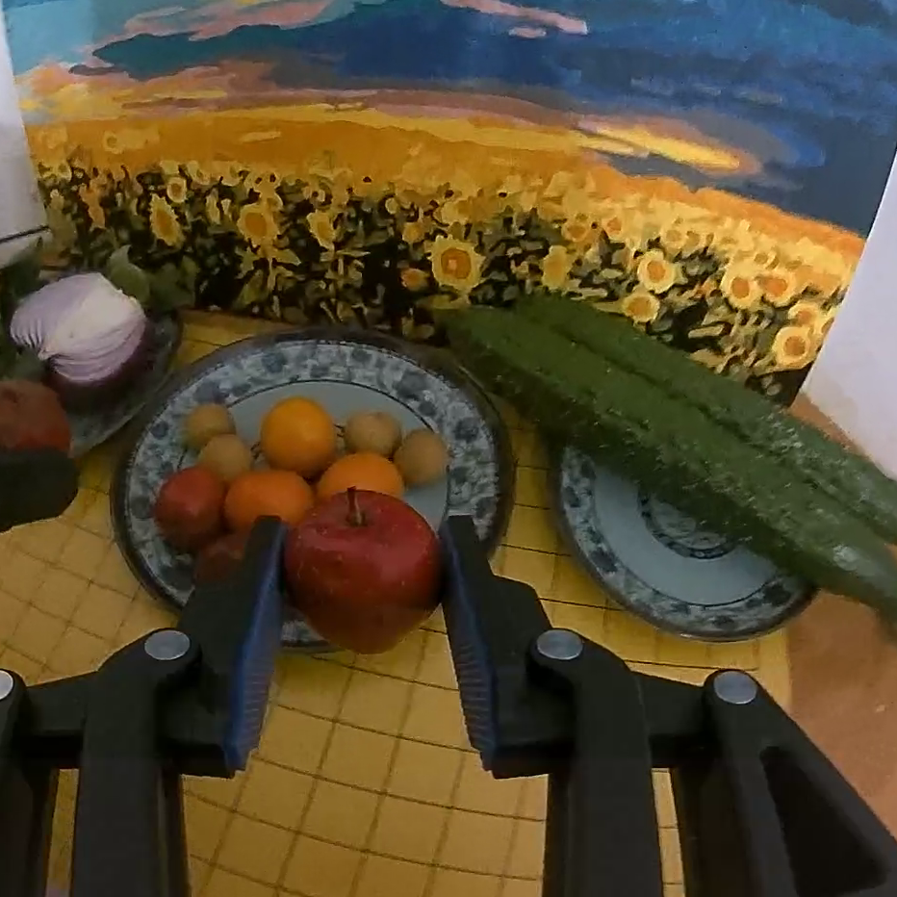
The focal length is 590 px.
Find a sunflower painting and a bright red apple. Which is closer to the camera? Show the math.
Sunflower painting: pixel (379, 32), depth ~ 23.0 cm
Bright red apple: pixel (364, 561), depth ~ 10.0 cm
Compare the depths: 10.0 < 23.0
Closer to the camera: bright red apple
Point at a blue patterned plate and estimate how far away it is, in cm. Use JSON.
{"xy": [653, 557], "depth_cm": 22.3}
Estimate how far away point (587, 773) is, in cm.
5.2
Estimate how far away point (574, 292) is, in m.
0.289
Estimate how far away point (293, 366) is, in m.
0.303
